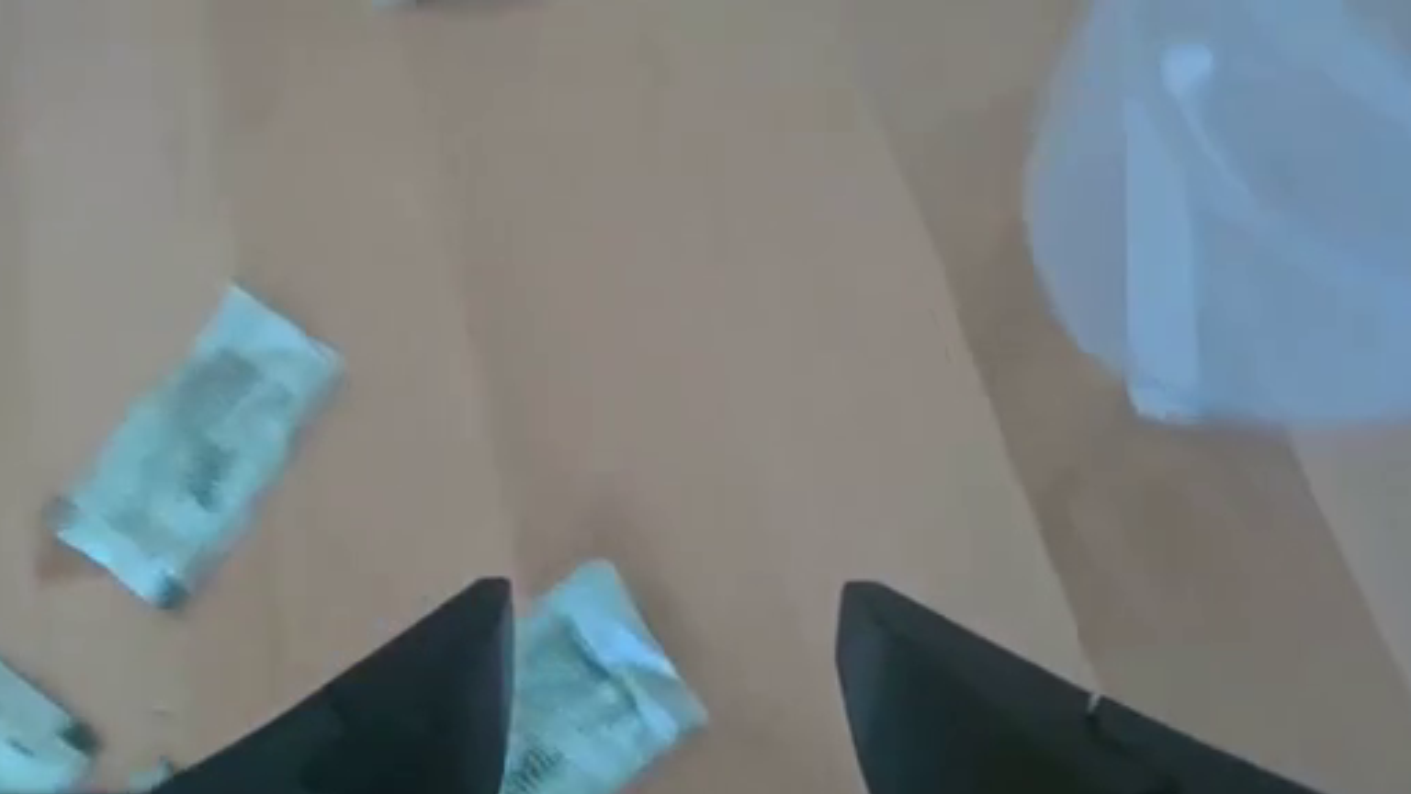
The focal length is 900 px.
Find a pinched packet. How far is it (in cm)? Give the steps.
Location: (155, 514)
Edges: (108, 566), (301, 331)
Span in the image = √((301 − 108)² + (566 − 331)²) = 304 px
Actual span ≈ 6.0 cm
Distance = focal length × actual span ÷ span in the image = 900 × 6.0 ÷ 304 = 17.8 cm
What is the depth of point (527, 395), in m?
0.18
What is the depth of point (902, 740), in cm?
9.2
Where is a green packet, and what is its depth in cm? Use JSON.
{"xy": [607, 707], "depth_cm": 15.8}
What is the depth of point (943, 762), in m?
0.08
